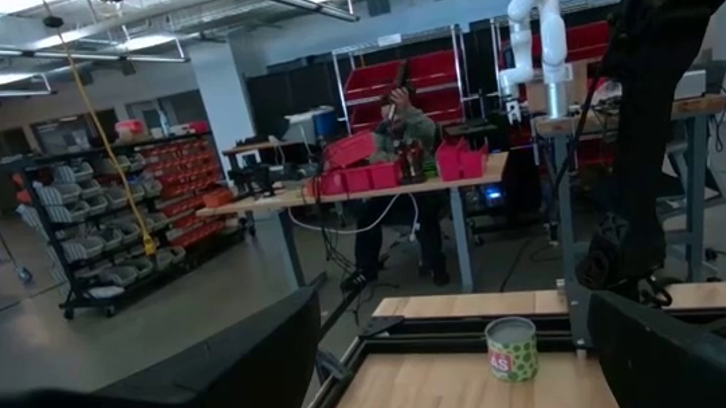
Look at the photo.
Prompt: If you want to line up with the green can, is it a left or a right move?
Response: right

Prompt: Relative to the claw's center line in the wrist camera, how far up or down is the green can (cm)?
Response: 25.3 cm down

